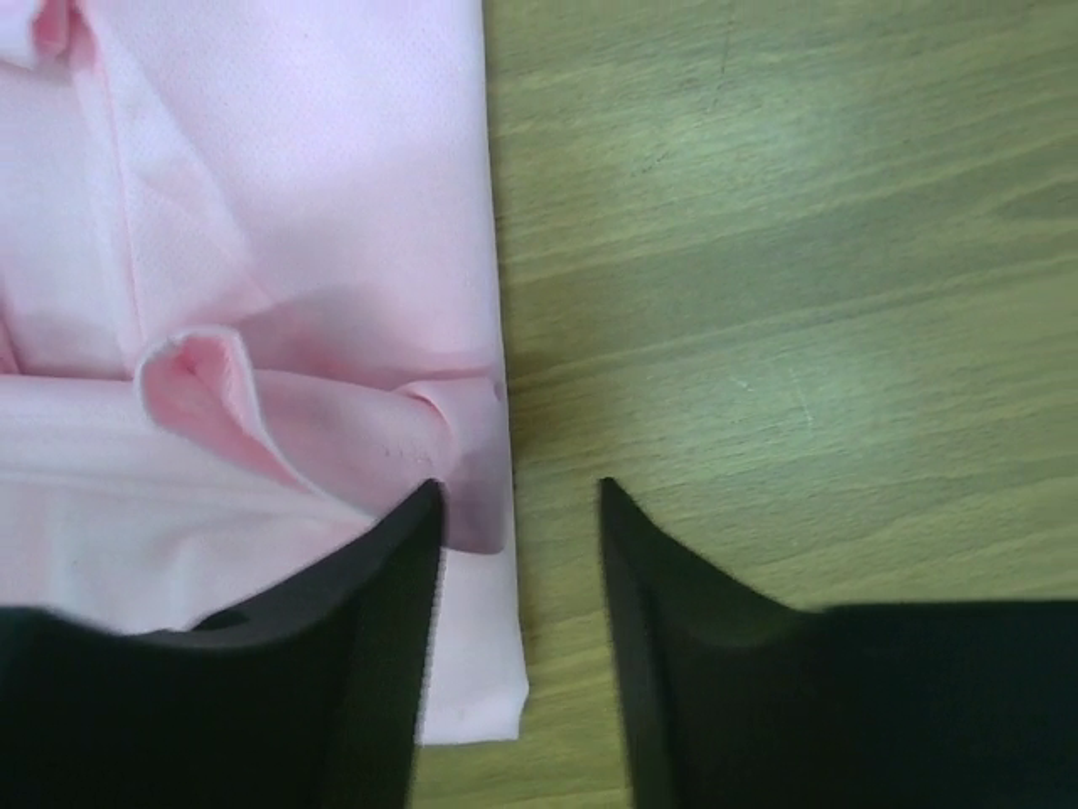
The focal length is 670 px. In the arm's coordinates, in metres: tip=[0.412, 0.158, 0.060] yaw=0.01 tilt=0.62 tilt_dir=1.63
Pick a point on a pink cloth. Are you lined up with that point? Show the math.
Pink cloth: pixel (253, 332)
Going straight down, the gripper lands at: (528, 445)
Gap right in the image ≈ -0.071 m
Gap up in the image ≈ 0.033 m
Image right, in the arm's axes = (cos(yaw), sin(yaw)) = (cos(0.01), sin(0.01)) = (1.000, 0.010)
Image up, in the arm's axes = (-sin(yaw), cos(yaw)) = (-0.010, 1.000)
Move = gap right × image right + gap up × image up = -0.071 × (1.000, 0.010) + 0.033 × (-0.010, 1.000) = (-0.071, 0.032) m
Target = tip + move = (0.412, 0.158) + (-0.071, 0.032) = (0.341, 0.190) m
Distance to move = √((-0.071)² + 0.032²) = 0.078 m
Lined up (within 0.02 m)? 0.078 ≥ 0.02, so no
